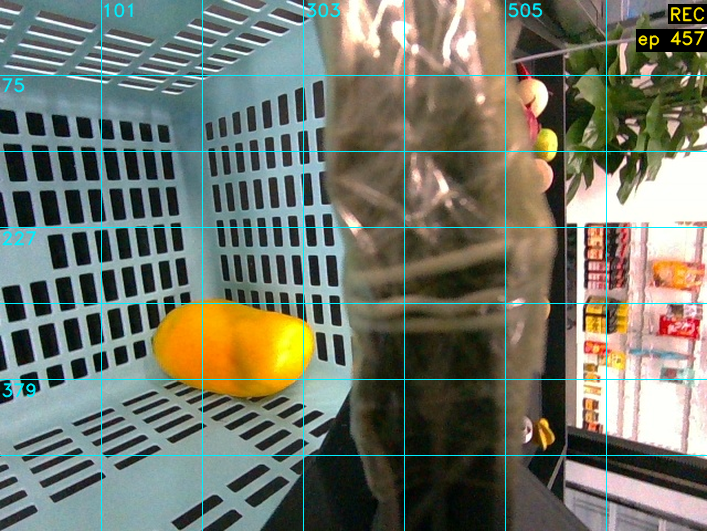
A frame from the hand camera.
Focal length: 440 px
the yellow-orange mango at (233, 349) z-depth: 295 millimetres
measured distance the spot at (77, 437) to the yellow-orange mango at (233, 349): 103 millimetres
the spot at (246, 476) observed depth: 226 millimetres
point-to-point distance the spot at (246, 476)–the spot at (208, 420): 61 millimetres
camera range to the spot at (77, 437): 262 millimetres
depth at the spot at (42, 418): 273 millimetres
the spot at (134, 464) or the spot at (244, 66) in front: the spot at (134, 464)
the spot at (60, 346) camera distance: 281 millimetres
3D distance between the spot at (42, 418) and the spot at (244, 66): 256 millimetres
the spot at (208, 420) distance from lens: 274 millimetres
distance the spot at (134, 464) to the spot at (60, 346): 99 millimetres
